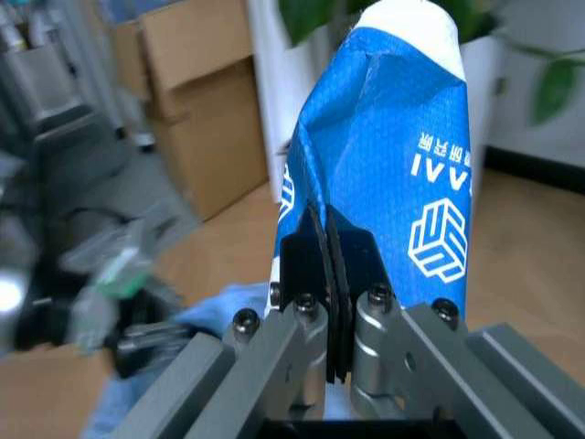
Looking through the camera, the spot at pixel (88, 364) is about 80 centimeters away.
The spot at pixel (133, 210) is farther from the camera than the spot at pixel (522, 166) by 35 centimeters.
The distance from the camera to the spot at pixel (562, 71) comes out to 45 centimeters.
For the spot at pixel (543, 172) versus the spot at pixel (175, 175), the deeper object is the spot at pixel (175, 175).
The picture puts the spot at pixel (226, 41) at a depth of 94 centimeters.
